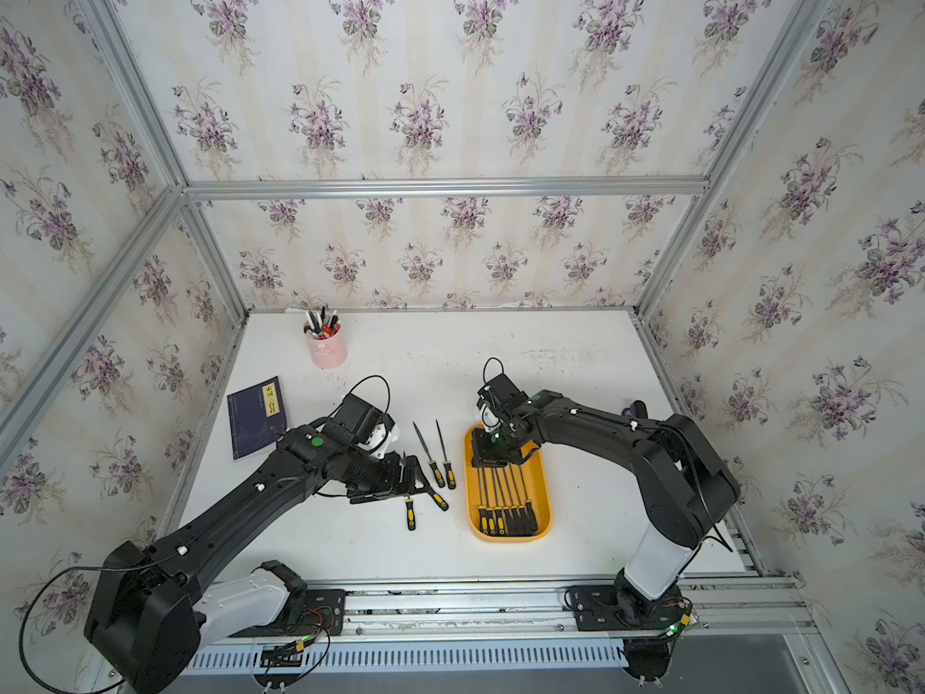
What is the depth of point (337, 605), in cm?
75.0
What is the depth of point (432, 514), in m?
0.86
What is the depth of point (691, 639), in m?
0.72
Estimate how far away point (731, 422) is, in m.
0.95
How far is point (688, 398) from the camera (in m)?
1.09
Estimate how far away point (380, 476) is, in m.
0.68
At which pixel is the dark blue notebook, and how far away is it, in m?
(256, 411), 1.003 m
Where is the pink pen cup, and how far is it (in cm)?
(330, 352), 103.5 cm
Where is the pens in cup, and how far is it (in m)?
(319, 326), 1.068 m
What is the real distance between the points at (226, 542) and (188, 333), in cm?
73.9
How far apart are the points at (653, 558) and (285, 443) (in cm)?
52.8
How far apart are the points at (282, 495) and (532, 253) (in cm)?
89.0
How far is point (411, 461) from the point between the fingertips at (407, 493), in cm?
10.0
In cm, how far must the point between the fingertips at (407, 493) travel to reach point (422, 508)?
12.5
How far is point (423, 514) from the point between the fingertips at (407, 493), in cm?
12.6
